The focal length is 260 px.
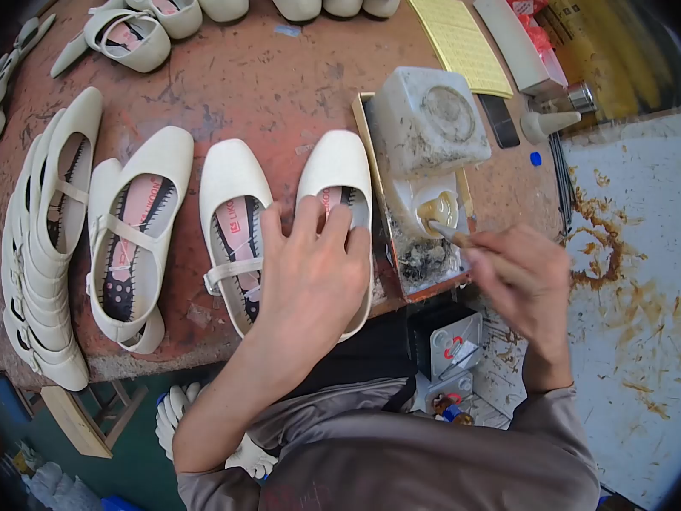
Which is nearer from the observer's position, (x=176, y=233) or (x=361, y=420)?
(x=176, y=233)

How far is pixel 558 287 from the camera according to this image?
162mm

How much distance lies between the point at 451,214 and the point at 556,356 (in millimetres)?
227

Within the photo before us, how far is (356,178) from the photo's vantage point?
0.289m

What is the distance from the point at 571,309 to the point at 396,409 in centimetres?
56.5

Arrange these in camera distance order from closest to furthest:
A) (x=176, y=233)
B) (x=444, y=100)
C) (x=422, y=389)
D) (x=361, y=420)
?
1. (x=444, y=100)
2. (x=176, y=233)
3. (x=361, y=420)
4. (x=422, y=389)

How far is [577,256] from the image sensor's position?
1.525ft

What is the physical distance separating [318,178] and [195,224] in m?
0.160

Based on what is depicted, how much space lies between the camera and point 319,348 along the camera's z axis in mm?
190

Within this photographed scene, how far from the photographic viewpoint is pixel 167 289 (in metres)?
0.279

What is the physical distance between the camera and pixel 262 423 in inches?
13.80

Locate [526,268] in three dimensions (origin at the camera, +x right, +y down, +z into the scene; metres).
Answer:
(0.151, 0.010, 0.173)

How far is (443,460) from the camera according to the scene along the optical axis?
0.205 metres

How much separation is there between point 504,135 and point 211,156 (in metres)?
0.487

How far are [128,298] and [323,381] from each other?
0.323m

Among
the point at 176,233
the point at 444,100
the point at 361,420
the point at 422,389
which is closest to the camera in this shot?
the point at 444,100

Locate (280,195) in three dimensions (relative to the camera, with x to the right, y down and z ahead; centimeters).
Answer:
(-7.3, -7.3, 31.0)

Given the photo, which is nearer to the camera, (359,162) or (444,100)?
(444,100)

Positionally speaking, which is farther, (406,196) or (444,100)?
(406,196)

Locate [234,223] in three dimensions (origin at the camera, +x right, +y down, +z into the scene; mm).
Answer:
(-127, -38, 293)

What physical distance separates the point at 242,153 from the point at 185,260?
5.85 inches

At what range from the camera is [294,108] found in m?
0.305

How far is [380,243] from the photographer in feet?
1.104
